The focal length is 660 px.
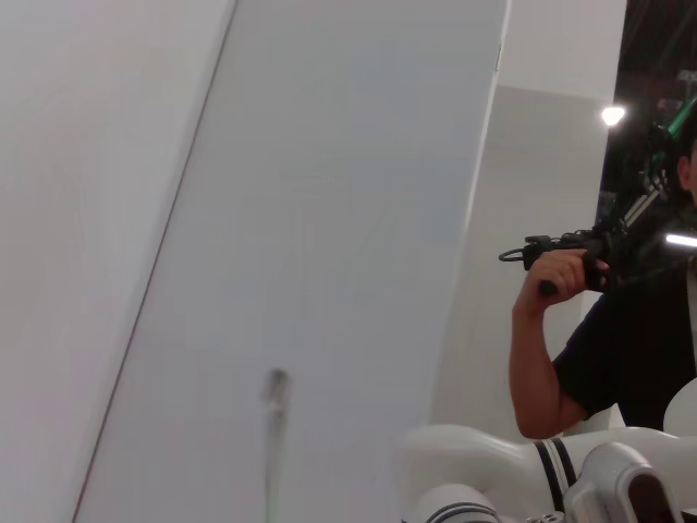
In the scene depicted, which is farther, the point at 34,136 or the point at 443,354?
the point at 443,354

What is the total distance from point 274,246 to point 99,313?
0.206m

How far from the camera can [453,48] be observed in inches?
32.63

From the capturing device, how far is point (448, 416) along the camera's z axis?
145.6cm

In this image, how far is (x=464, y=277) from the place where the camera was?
1547 mm

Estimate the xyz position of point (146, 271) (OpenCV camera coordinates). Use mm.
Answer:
(-231, 9, 790)

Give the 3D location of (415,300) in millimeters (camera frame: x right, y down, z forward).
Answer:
(84, 41, 749)

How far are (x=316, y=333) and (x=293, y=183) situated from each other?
0.614ft

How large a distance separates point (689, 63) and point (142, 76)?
113.37 inches

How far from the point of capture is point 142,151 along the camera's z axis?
2.426 feet

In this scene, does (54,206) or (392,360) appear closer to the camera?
(54,206)

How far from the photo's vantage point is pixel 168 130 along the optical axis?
2.582ft

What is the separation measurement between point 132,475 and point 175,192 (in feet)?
1.100

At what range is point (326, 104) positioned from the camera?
828 mm

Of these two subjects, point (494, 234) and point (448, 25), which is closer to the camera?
point (448, 25)

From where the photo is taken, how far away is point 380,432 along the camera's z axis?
720 mm

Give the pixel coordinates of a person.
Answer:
(637,343)

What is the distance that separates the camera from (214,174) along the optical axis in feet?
2.690
